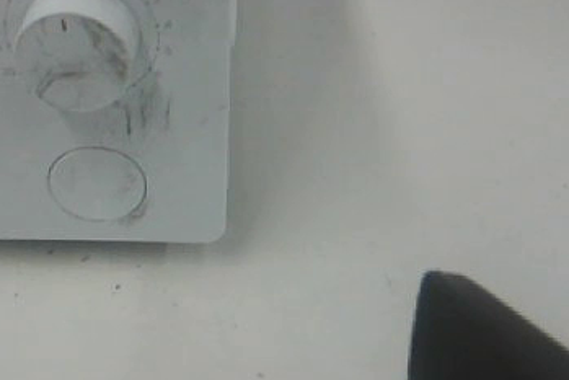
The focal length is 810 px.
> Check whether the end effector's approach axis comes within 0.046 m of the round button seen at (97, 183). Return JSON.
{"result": false}
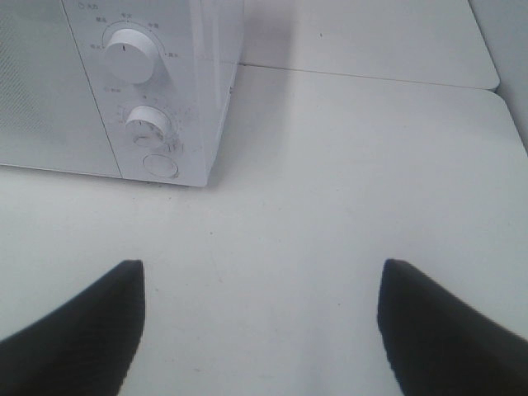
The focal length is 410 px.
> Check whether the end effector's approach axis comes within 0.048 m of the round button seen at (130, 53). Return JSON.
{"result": false}
